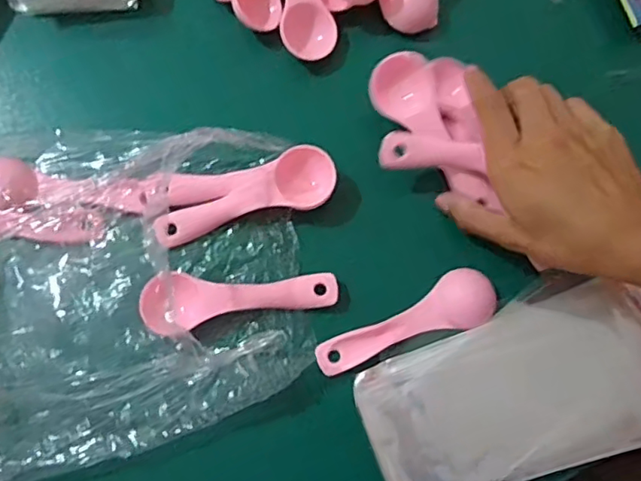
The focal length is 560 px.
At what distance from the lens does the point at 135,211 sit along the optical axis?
34.0cm

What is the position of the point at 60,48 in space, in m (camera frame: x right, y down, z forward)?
(-0.168, -0.123, 0.364)

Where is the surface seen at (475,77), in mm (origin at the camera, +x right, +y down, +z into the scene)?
(93, -98, 341)

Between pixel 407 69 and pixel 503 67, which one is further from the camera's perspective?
pixel 503 67

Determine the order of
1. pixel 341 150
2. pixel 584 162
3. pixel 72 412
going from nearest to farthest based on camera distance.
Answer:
pixel 584 162 < pixel 72 412 < pixel 341 150

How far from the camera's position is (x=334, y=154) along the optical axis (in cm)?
36.1

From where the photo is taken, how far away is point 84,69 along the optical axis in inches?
14.26

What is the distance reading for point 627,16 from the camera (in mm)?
374

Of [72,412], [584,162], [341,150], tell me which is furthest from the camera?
[341,150]

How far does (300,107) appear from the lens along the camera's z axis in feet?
1.205

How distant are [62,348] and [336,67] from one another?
246 mm

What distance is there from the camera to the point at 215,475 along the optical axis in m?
0.323

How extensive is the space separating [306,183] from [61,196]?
14.9cm

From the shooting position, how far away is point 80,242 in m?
0.338

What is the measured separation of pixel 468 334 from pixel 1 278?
281 mm

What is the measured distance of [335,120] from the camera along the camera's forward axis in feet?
1.201

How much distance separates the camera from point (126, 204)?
34.1 cm

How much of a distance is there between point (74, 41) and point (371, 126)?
0.199m

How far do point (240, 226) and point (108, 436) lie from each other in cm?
14.4

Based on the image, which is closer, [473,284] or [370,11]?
[473,284]

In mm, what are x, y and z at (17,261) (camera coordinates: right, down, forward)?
(-182, 13, 333)

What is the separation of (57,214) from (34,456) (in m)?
0.141
